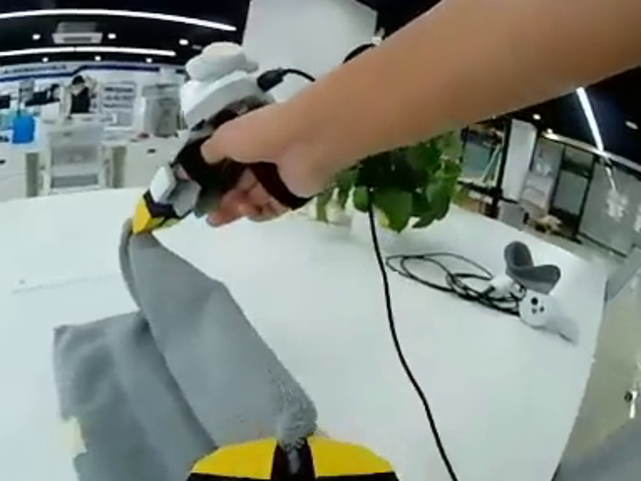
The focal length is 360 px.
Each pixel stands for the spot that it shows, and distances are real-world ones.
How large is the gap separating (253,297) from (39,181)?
2598mm

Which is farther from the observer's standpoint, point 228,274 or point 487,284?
point 487,284

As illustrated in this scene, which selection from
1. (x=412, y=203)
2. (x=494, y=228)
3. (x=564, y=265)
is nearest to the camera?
(x=412, y=203)

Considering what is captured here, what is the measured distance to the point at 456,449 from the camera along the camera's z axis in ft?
0.885

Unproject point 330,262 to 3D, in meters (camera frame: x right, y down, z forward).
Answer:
(0.019, 0.041, 0.677)

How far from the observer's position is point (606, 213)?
506.4 centimetres

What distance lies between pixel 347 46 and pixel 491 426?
12.982 ft

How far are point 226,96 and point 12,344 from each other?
0.343m

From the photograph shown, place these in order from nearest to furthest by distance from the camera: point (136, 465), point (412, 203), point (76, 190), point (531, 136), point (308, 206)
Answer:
point (136, 465) < point (412, 203) < point (308, 206) < point (76, 190) < point (531, 136)

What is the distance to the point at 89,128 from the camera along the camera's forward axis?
2.128 meters

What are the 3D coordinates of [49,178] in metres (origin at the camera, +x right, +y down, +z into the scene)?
(-1.919, -0.502, 1.968)

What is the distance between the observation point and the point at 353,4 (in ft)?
11.033

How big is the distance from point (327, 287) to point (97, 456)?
42.2 cm

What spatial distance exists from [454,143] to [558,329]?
0.479 meters

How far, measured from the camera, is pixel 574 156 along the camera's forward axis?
5449 mm

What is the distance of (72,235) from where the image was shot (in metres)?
0.578

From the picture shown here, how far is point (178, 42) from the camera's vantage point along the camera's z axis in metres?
5.791

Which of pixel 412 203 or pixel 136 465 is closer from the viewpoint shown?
pixel 136 465

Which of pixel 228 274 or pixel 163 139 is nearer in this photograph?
pixel 228 274

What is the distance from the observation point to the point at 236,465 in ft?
0.264

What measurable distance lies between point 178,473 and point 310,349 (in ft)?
0.707

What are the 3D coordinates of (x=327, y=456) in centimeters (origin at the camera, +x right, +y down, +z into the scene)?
(0.2, 6.1, 8.8)

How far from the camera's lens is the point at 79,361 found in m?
0.280
